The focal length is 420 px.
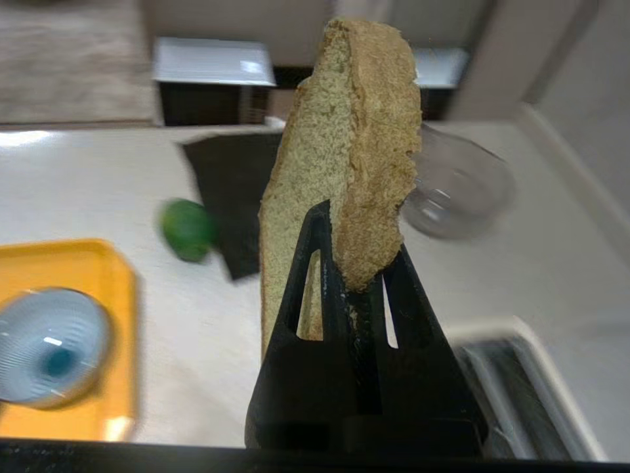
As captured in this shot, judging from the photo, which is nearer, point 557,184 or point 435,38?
point 557,184

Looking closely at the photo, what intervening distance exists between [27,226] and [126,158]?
17.0cm

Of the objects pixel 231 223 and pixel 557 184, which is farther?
pixel 557 184

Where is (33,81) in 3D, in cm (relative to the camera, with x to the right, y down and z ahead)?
(-122.7, -67.2, 181.1)

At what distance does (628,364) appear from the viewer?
0.557m

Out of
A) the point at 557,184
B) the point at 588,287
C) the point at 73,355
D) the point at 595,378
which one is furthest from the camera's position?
the point at 557,184

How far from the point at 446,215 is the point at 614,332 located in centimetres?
28.1

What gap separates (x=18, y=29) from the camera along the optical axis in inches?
80.81

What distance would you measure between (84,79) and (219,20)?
2.239 feet

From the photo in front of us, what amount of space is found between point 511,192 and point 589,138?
0.257 meters

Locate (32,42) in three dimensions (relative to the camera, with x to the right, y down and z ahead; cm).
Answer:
(-136.1, -93.3, 200.3)

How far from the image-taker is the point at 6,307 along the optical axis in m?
0.396

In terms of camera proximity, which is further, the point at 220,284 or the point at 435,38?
the point at 435,38

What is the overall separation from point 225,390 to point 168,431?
0.220 feet

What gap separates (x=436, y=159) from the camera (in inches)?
26.00

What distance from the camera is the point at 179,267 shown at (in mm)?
540

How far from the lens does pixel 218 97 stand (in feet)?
5.694

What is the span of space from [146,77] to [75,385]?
188.8 cm

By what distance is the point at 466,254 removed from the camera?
63.1cm

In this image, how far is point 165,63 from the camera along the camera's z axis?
5.664ft

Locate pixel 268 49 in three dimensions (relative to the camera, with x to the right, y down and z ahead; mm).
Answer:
(-212, -841, 1912)

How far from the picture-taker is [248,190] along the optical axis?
2.105ft

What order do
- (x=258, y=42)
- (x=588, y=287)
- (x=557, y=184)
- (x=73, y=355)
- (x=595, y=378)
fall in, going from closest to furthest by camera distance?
(x=73, y=355), (x=595, y=378), (x=588, y=287), (x=557, y=184), (x=258, y=42)
